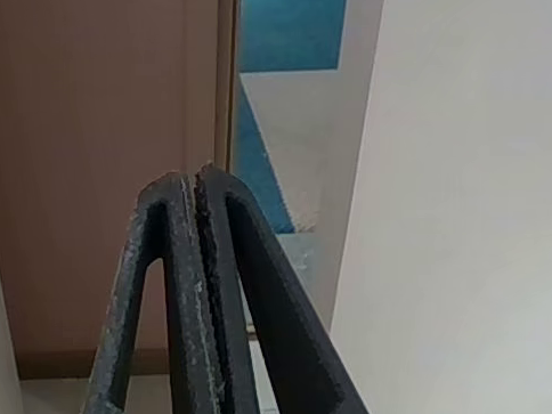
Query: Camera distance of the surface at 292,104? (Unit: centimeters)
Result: about 189.0 cm
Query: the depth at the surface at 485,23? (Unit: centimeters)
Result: about 58.7 cm
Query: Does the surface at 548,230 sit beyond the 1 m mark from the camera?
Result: no
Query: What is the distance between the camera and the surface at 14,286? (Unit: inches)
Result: about 38.7 in
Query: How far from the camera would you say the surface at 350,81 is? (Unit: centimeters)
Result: about 59.5 cm
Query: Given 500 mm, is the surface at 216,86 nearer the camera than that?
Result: no
